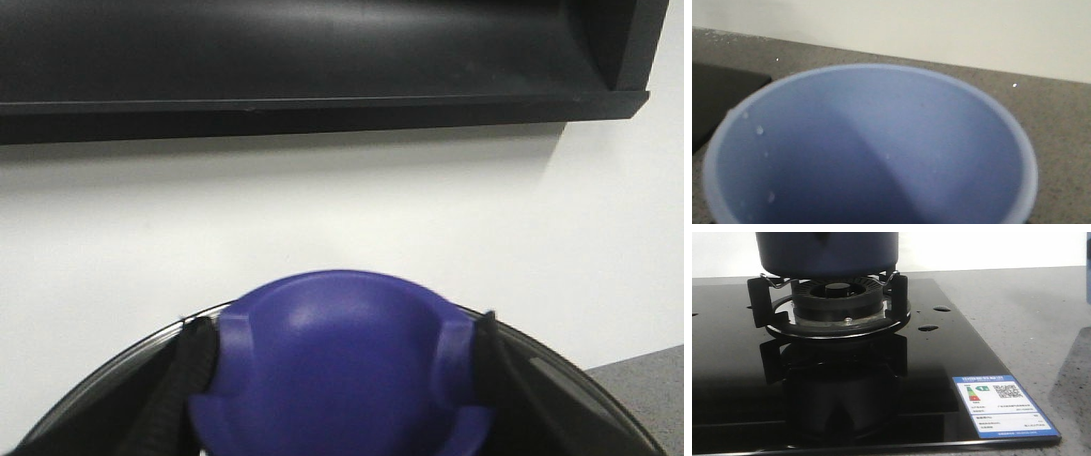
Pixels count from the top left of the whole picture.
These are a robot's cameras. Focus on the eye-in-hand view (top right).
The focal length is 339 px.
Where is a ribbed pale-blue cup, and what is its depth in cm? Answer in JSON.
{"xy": [869, 171], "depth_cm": 13.7}
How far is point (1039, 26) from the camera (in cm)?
35.5
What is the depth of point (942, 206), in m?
0.12
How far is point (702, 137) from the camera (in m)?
0.28
